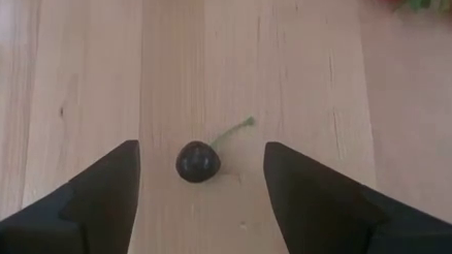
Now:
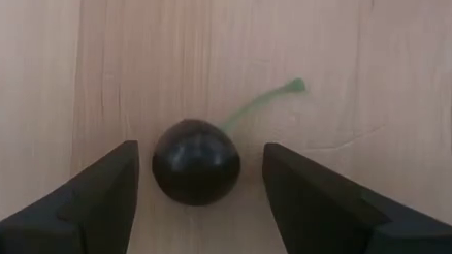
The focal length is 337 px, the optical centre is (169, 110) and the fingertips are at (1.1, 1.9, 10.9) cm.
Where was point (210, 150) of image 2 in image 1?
[202, 155]
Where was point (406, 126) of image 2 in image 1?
[311, 137]
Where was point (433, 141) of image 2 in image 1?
[327, 143]
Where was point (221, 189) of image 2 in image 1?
[209, 175]
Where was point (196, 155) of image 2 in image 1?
[195, 158]
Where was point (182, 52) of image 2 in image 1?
[190, 108]
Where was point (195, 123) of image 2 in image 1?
[196, 142]
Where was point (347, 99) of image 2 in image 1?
[278, 125]
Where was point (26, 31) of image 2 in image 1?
[114, 106]
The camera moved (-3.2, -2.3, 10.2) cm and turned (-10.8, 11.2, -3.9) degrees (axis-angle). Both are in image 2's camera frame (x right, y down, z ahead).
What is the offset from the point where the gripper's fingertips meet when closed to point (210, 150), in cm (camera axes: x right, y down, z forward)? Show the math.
In image 1: (202, 155)
Lens distortion: small
With the camera's turn undone = (202, 155) rotated by (10.8, -11.2, 3.9) degrees = (135, 91)
Parallax in x = 135 − 210 = -75 px
Pixels from centre = 135 − 169 = -34 px
Depth = (focal length × move right − pixels from centre × move ahead) ÷ parallax = (337 × (-3.2) − (-34) × 10.2) ÷ (-75) = (-1078.4 − (-346.8)) ÷ (-75) = -731.6 ÷ (-75) = 9.8 cm
Right of the camera = (x − centre x) × depth ÷ focal length = (210 − 169) × 9.8 ÷ 337 = 1.2 cm
Down from the camera = (y − centre y) × depth ÷ focal length = (150 − 110) × 9.8 ÷ 337 = 1.2 cm
From the fingertips = (right, down, depth) − fingertips = (1.2, 1.2, 9.8) − (1.1, 1.9, 10.9) = (0.1, -0.7, -1.1) cm
Between the fingers? maybe
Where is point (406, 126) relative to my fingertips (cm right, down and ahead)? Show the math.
In image 1: (311, 137)
Lens distortion: small
With the camera's turn undone = (311, 137) rotated by (10.8, -11.2, 3.9) degrees = (239, 80)
Parallax in x = 239 − 406 = -167 px
Pixels from centre = 239 − 169 = 70 px
Depth = (focal length × move right − pixels from centre × move ahead) ÷ parallax = (337 × (-3.2) − 70 × 10.2) ÷ (-167) = (-1078.4 − 714) ÷ (-167) = -1792.4 ÷ (-167) = 10.7 cm
Right of the camera = (x − centre x) × depth ÷ focal length = (406 − 169) × 10.7 ÷ 337 = 7.5 cm
Down from the camera = (y − centre y) × depth ÷ focal length = (126 − 110) × 10.7 ÷ 337 = 0.5 cm
From the fingertips = (right, down, depth) − fingertips = (7.5, 0.5, 10.7) − (1.1, 1.9, 10.9) = (6.4, -1.4, -0.2) cm
Between the fingers? no
